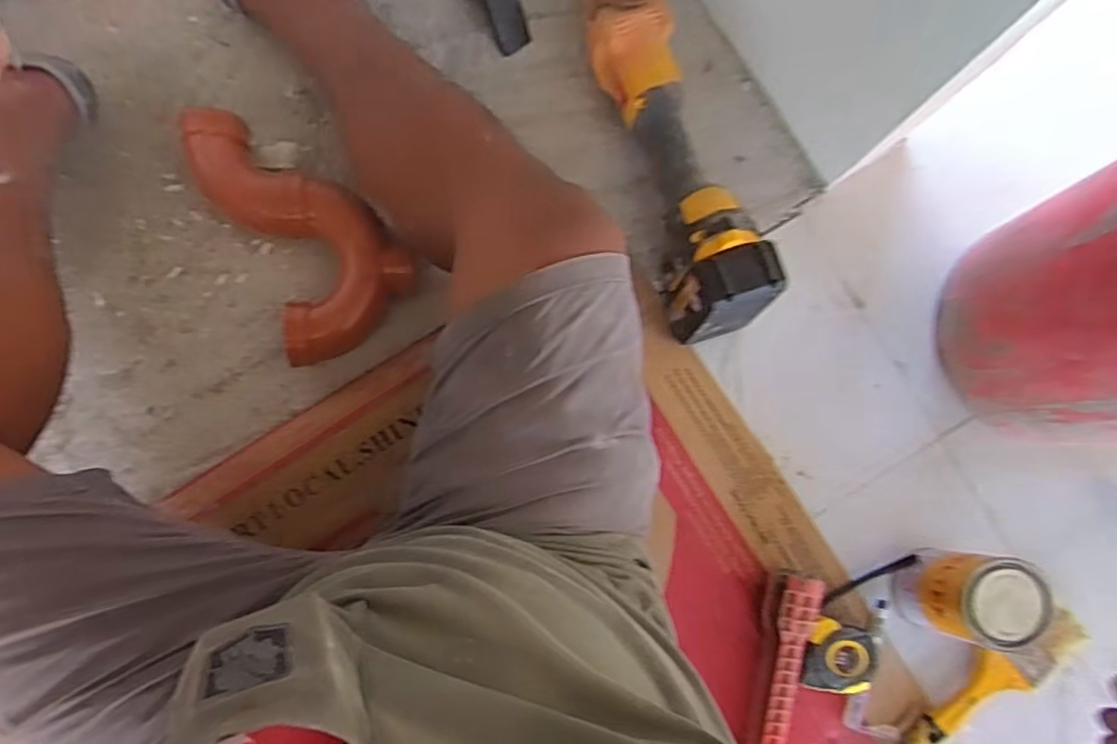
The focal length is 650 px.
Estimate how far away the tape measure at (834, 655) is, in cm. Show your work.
Edges: (805, 647), (877, 670)
Physical size ≈ 7.5 cm
Apparent size = sqrt((877 - 805)^2 + (670 - 647)^2) = 76 px
Depth = focal length * physical size / apparent size = 650 * 7.5 / 76 = 64.1 cm
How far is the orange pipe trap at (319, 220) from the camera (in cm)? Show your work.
Edges: (207, 107), (337, 356)
Physical size ≈ 27.5 cm
Apparent size = sqrt((337 - 207)^2 + (356 - 107)^2) = 281 px
Depth = focal length * physical size / apparent size = 650 * 27.5 / 281 = 63.6 cm
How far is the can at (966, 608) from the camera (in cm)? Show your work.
Edges: (901, 574), (1051, 624)
Physical size ≈ 15.3 cm
Apparent size = sqrt((1051 - 901)^2 + (624 - 574)^2) = 158 px
Depth = focal length * physical size / apparent size = 650 * 15.3 / 158 = 62.9 cm
